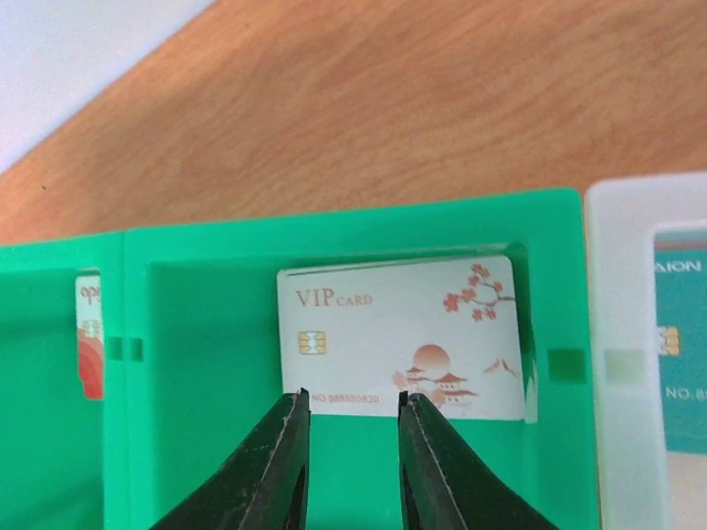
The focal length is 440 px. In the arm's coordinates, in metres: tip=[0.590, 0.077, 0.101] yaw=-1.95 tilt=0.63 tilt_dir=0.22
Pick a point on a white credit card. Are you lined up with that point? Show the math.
White credit card: pixel (371, 331)
Going straight down, the gripper lands at: (423, 365)
Gap right in the image ≈ -0.020 m
Gap up in the image ≈ 0.012 m
Image right, in the arm's axes = (cos(yaw), sin(yaw)) = (cos(-1.95), sin(-1.95)) = (-0.370, -0.929)
Image up, in the arm's axes = (-sin(yaw), cos(yaw)) = (0.929, -0.370)
Move = gap right * image right + gap up * image up = -0.020 * (-0.370, -0.929) + 0.012 * (0.929, -0.370) = (0.019, 0.014) m
New position = tip + move = (0.590, 0.077) + (0.019, 0.014) = (0.609, 0.091) m
Length of the move = sqrt(0.019^2 + 0.014^2) = 0.024 m
Lined up (within 0.02 m)? 0.024 >= 0.02, so no
